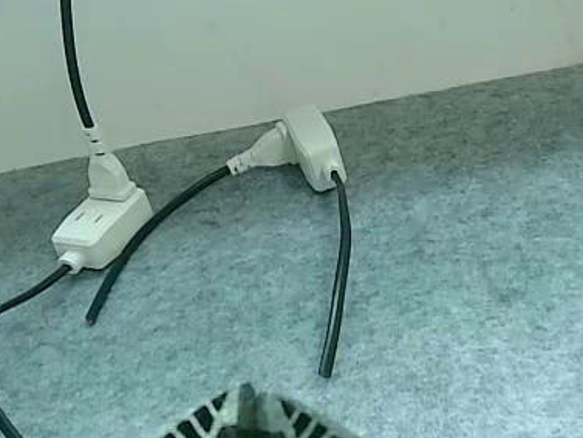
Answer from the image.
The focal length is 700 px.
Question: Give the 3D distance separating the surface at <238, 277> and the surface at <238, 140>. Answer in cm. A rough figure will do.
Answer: 13 cm

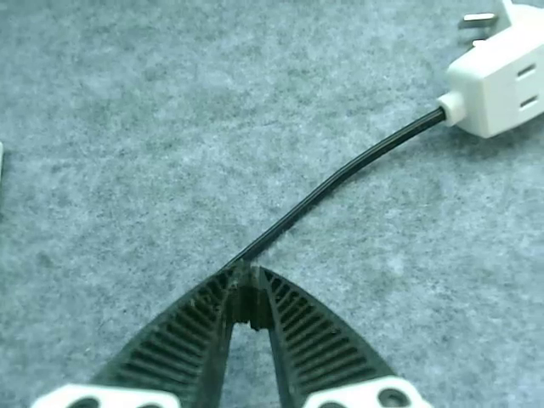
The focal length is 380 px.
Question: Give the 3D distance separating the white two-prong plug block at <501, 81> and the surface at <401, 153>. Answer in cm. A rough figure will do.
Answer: 4 cm

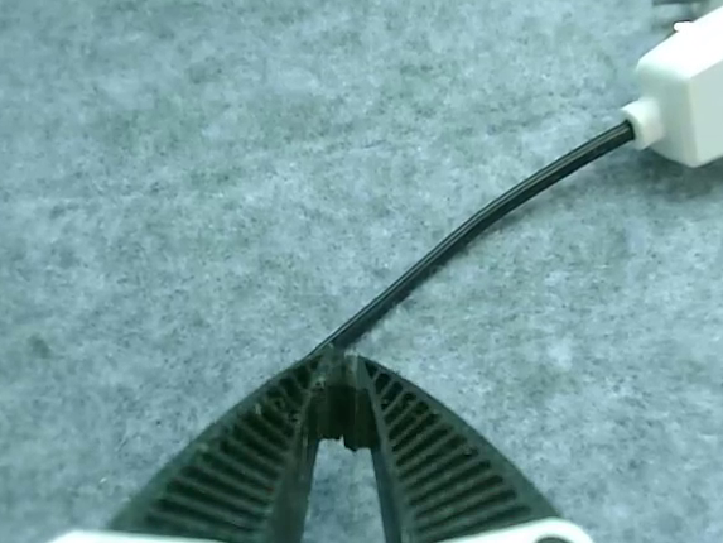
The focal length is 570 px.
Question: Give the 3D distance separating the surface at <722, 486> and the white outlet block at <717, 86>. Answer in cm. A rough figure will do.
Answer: 9 cm

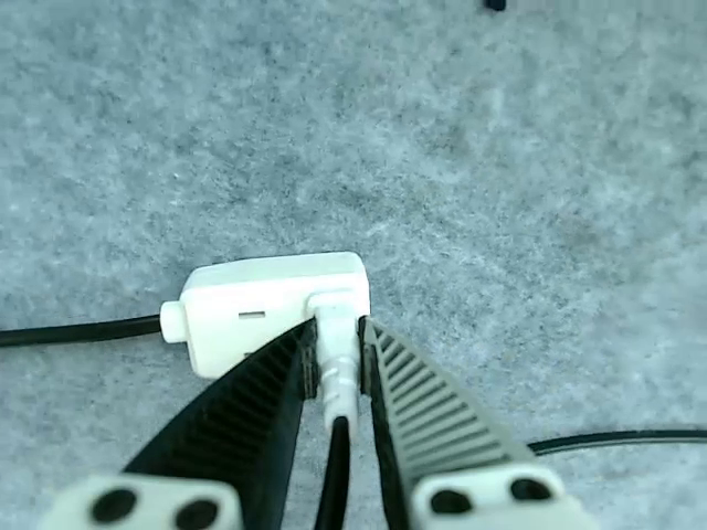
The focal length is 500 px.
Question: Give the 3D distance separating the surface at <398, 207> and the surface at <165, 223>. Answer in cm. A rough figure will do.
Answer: 8 cm

